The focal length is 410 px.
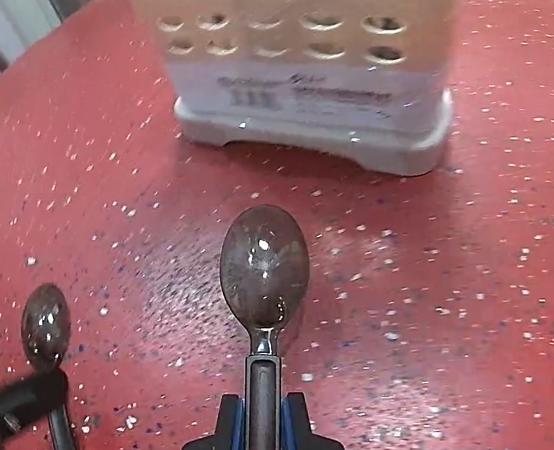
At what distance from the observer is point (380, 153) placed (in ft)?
0.64

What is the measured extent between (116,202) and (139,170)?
0.087ft

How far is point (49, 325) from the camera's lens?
0.575ft

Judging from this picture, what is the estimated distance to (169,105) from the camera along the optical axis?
0.28 m

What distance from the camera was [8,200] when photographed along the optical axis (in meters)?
0.26

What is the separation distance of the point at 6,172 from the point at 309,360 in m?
0.29

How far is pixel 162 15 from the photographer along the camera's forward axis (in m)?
0.17

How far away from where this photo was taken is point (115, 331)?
0.17m

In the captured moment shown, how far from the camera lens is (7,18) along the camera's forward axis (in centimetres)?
89.5

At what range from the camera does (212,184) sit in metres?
0.22

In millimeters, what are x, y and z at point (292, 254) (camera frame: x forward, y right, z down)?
(144, 5, 10)

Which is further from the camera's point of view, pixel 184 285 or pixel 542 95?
pixel 542 95

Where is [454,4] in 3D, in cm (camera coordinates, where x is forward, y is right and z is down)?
(13.4, 7.0, -9.1)

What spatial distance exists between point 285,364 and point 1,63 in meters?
1.57

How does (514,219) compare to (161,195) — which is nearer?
(514,219)

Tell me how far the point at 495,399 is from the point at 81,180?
0.26 meters

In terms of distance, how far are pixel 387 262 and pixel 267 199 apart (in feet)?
0.22

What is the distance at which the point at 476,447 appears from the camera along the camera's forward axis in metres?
0.12

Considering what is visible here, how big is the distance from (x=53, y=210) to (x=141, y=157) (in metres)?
0.07

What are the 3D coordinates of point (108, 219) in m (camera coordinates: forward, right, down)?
(0.220, -0.096, -0.006)

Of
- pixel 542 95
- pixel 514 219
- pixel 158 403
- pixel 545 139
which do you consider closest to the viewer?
pixel 158 403

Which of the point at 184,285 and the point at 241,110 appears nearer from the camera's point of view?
the point at 184,285

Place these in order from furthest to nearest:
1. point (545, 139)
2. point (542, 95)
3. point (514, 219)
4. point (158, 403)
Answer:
point (542, 95)
point (545, 139)
point (514, 219)
point (158, 403)
